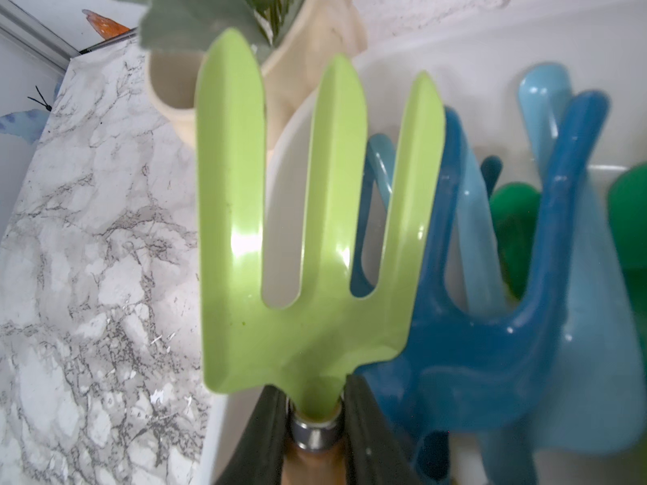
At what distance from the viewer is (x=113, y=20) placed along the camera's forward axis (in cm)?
33.0

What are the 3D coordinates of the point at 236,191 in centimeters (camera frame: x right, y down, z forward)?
(-2.2, -1.2, 6.9)

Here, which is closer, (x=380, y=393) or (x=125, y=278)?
(x=380, y=393)

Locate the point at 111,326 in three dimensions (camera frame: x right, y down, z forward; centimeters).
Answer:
(-16.8, 6.2, 20.6)

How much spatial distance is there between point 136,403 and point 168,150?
0.610ft

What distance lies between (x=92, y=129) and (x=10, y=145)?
0.19m

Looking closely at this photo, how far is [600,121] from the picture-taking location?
3.05 inches

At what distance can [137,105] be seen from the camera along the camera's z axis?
0.27 meters

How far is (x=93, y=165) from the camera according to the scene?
0.896ft

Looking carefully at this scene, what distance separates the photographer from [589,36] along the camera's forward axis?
0.08m

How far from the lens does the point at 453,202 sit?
0.316 ft

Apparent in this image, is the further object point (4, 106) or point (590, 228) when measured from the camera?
point (4, 106)

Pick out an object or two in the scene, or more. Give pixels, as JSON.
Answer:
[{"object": "green hand rake", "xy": [296, 336]}]

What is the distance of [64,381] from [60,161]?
23.7 cm

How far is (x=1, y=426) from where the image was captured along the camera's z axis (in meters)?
0.23

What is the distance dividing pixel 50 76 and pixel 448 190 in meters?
0.57

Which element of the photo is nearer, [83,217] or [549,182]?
[549,182]

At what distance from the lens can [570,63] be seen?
8.3cm
